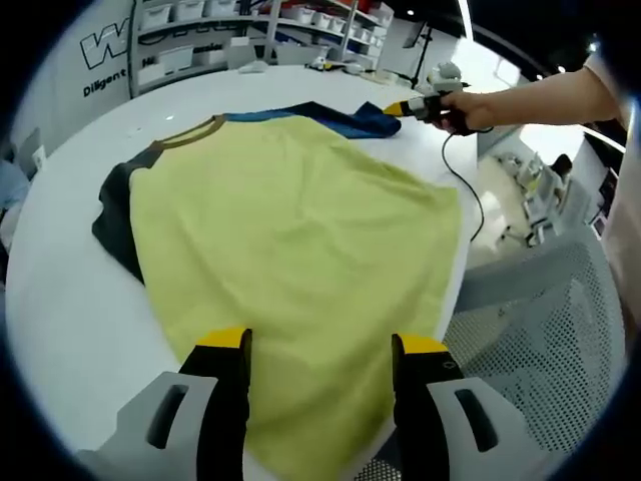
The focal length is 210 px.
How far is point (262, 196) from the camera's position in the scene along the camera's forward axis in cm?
20.3

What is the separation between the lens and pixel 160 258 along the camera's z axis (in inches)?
5.49

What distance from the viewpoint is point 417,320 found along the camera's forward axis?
0.500ft

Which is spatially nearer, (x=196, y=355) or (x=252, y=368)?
(x=196, y=355)

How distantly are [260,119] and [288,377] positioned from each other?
368 mm

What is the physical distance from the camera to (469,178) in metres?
0.357

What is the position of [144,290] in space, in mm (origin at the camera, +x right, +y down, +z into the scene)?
(-143, 40, 120)

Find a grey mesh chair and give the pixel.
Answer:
[540, 331]

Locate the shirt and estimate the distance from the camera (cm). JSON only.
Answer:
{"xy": [342, 116], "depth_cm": 36.2}

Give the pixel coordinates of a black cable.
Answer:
(482, 211)

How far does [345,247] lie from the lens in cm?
18.4

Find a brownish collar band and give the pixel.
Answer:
(190, 130)

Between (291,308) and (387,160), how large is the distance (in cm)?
26.3

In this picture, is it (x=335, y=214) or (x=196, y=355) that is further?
(x=335, y=214)

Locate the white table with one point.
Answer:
(61,301)

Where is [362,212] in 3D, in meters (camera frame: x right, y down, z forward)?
(0.038, -0.028, 0.215)

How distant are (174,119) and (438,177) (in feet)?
1.722

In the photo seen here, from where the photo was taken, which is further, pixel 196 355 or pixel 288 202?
pixel 288 202

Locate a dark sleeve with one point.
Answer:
[112,218]

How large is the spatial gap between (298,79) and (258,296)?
837 millimetres

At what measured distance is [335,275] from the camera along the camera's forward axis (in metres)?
0.165

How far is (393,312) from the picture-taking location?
15.3 cm

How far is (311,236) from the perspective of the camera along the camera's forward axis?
0.602ft
